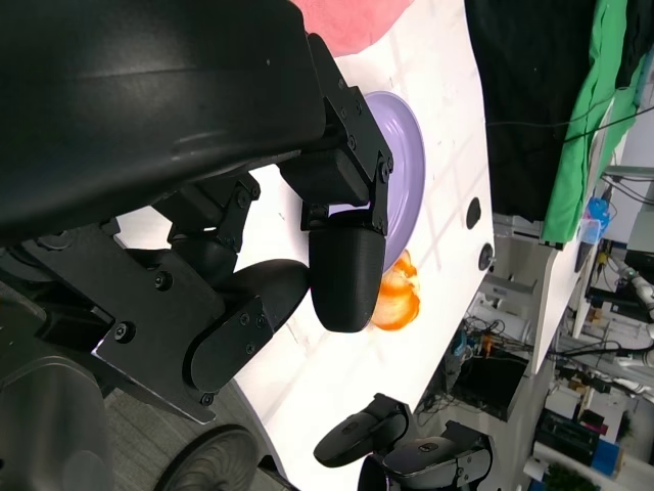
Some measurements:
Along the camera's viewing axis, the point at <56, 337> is 8 cm out.
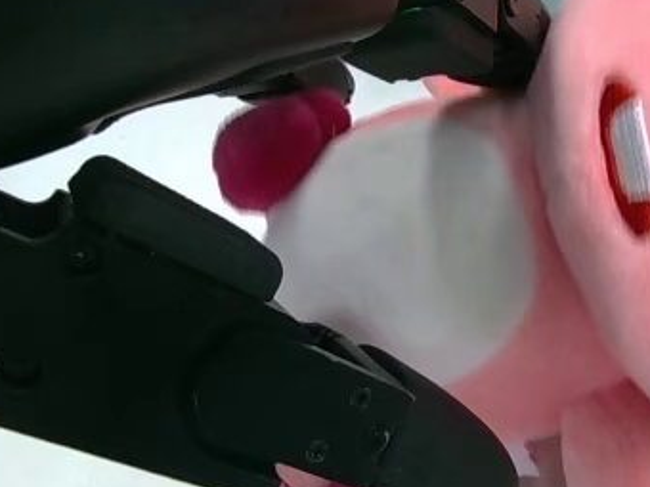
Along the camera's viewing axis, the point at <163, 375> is 9 cm out.
